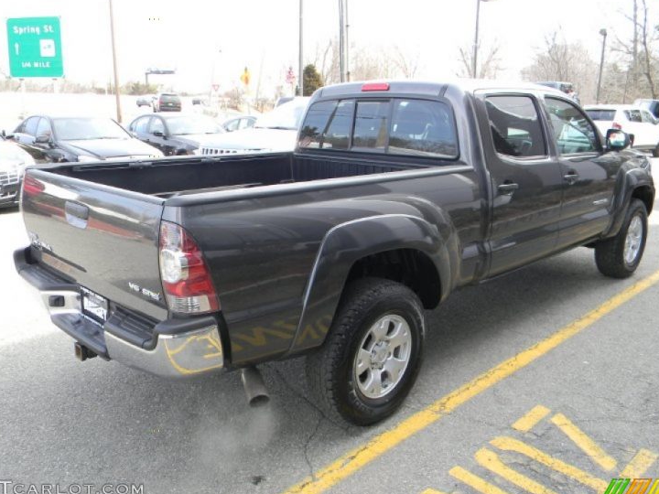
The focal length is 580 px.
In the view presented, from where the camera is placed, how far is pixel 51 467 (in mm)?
2882

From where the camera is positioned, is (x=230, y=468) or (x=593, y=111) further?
(x=593, y=111)

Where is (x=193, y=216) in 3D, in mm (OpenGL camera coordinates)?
(-555, 125, -2360)

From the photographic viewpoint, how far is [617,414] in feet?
10.9

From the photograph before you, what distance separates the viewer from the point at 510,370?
3871 mm

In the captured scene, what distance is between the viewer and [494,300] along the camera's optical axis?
205 inches

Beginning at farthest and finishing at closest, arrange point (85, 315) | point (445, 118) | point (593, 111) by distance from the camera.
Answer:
point (593, 111) → point (445, 118) → point (85, 315)

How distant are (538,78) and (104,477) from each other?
186 feet

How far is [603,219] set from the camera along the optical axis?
5070 millimetres

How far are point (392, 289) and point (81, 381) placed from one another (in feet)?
7.01

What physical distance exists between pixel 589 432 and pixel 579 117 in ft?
9.43

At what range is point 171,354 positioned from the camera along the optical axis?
2400 millimetres

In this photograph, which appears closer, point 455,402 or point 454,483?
point 454,483

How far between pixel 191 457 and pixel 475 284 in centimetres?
210

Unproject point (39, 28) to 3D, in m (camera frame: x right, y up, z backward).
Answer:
(-11.32, 8.53, -22.60)

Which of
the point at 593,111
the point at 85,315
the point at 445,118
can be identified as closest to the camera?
the point at 85,315

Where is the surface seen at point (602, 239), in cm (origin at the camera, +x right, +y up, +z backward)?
(254, 7, -534)

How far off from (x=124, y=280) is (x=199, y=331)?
0.53m

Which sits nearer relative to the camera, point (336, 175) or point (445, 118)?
point (445, 118)

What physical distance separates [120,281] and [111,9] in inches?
1059

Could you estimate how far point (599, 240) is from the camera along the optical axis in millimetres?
5355

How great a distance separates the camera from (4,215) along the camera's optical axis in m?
9.24

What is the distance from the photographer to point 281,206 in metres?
2.63
